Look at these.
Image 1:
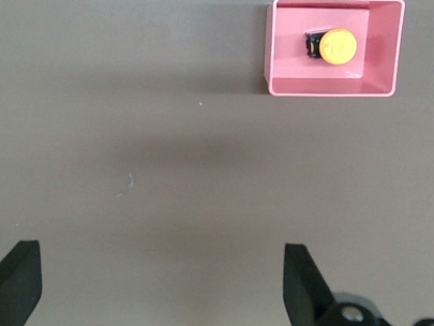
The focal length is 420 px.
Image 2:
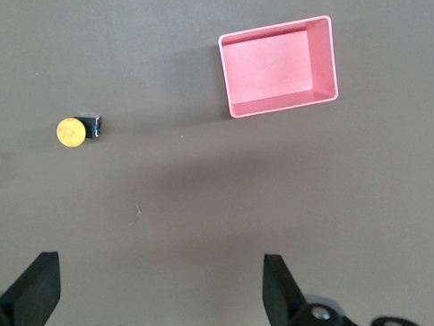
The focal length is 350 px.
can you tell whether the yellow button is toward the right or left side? Left
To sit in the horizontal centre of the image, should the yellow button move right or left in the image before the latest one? Left
